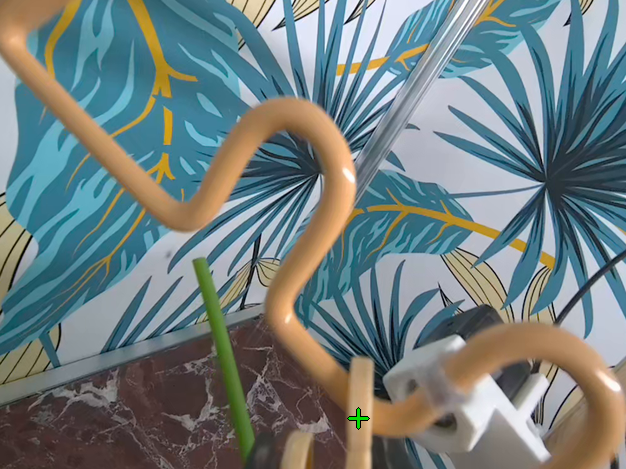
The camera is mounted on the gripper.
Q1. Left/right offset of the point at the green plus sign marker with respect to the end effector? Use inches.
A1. right 0.3 inches

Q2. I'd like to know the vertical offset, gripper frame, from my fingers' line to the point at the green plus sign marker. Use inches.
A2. up 0.4 inches

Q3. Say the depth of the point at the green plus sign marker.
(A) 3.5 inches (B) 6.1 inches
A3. (A) 3.5 inches

